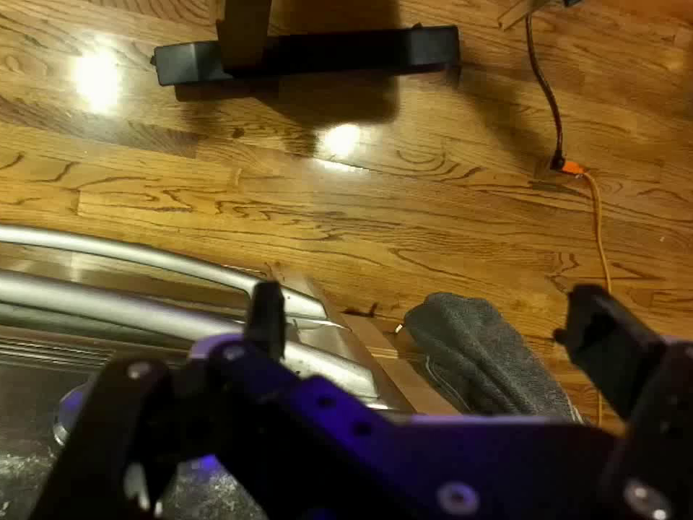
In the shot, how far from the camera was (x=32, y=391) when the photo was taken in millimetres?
363

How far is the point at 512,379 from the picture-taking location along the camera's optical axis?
654 mm

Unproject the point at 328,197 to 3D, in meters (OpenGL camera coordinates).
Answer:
(-0.044, 0.152, -1.289)

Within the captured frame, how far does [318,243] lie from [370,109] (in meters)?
0.35

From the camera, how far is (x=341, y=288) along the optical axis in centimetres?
132.5

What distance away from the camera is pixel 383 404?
0.45 metres

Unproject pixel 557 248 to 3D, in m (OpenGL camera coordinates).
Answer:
(0.557, 0.032, -1.423)

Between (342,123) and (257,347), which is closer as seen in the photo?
(257,347)

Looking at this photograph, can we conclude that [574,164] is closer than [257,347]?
No

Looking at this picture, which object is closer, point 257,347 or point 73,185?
point 257,347

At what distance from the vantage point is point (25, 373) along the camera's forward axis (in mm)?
376

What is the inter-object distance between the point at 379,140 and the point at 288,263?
374 millimetres

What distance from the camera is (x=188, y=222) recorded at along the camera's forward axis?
123.2 centimetres

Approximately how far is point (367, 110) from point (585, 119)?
0.58m

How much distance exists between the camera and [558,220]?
4.639 feet

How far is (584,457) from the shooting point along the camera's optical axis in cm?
8.9

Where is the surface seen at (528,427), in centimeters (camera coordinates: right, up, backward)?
(3.3, -3.0, -9.6)

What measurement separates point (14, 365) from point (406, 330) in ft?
2.53

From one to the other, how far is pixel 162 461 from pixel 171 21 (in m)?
1.26

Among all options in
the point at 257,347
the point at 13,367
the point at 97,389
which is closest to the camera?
the point at 97,389

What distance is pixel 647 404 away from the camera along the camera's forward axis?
0.09 m

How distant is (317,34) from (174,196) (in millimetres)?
505

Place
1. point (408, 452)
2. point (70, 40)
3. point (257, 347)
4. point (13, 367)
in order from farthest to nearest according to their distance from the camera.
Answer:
point (70, 40) > point (13, 367) > point (257, 347) > point (408, 452)
